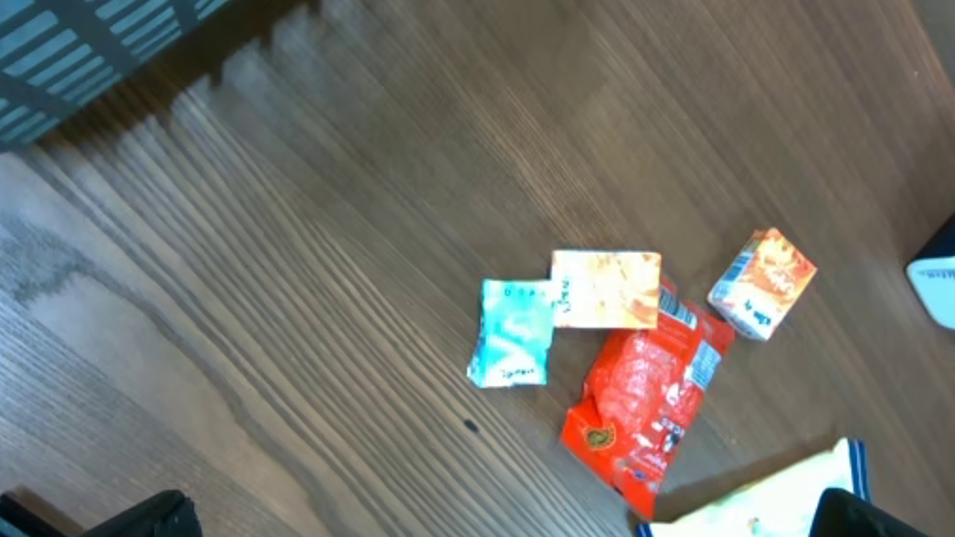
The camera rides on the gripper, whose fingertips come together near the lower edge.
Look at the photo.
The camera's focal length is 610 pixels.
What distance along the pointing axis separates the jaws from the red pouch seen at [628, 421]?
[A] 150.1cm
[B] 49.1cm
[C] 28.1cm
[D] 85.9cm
C

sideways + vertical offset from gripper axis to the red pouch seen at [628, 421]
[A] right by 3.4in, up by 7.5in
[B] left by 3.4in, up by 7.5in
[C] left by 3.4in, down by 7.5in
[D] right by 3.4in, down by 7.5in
D

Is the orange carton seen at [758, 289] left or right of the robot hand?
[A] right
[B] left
A

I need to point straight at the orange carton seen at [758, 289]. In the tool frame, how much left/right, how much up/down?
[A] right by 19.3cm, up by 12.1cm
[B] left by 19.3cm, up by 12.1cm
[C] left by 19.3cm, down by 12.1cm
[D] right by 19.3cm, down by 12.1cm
D

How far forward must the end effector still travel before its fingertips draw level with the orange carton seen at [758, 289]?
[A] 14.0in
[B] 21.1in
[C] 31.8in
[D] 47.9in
A

